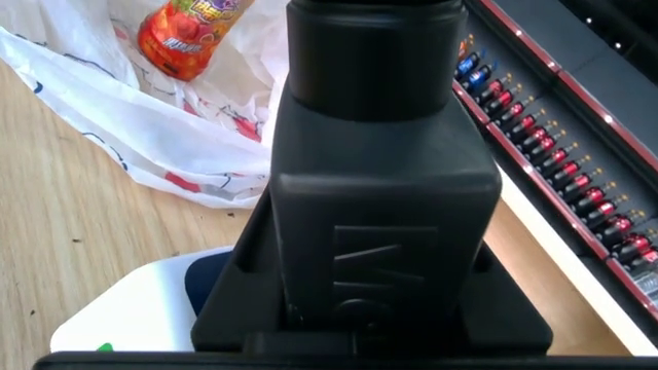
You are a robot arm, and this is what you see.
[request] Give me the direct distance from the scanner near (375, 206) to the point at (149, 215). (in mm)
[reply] 194 millimeters.
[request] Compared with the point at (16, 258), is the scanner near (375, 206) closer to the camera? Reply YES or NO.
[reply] YES.
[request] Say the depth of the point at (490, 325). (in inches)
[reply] 3 inches.
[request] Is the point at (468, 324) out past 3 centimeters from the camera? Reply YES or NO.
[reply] YES.
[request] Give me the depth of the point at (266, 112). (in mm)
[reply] 419 millimeters.
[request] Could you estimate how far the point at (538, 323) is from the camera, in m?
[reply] 0.07 meters.
